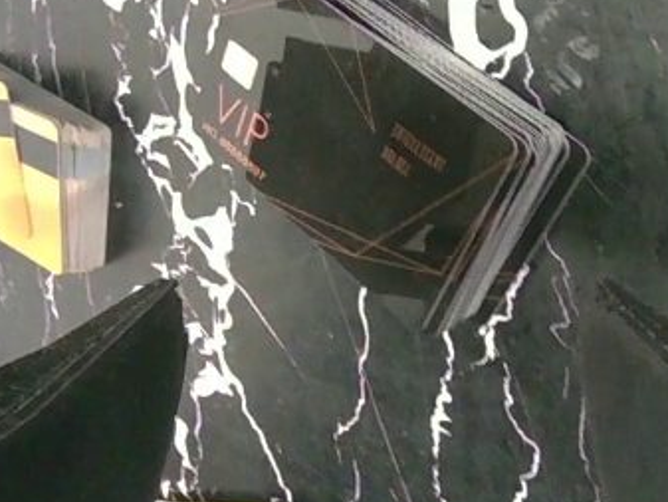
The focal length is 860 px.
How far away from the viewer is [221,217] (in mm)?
262

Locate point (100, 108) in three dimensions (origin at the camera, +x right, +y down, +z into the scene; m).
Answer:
(-0.077, -0.048, 0.288)

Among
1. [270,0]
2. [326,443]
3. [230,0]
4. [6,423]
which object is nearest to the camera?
[6,423]

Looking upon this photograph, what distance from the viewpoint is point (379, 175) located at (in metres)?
0.192

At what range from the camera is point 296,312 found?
9.85 inches

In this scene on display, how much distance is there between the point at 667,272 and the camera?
0.563 ft

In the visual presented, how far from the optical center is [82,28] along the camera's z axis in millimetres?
283

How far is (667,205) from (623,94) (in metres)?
0.024

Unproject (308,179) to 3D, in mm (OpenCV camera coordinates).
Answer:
(-6, -17, 208)

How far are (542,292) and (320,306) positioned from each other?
0.234 ft

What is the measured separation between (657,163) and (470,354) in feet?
0.227

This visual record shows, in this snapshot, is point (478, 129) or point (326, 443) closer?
point (478, 129)

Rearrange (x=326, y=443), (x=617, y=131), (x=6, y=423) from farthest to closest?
(x=326, y=443) > (x=617, y=131) > (x=6, y=423)

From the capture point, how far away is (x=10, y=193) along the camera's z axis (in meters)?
0.303

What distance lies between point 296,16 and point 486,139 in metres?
0.056

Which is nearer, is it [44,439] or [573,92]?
[44,439]

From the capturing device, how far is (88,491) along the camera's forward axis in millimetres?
102

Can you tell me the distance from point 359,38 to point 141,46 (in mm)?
103

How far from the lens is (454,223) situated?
7.18 inches

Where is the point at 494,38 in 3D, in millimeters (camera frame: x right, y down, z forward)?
(35, -46, 183)

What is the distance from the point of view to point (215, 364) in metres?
0.283

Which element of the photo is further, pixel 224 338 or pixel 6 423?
pixel 224 338

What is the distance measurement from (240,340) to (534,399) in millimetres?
102
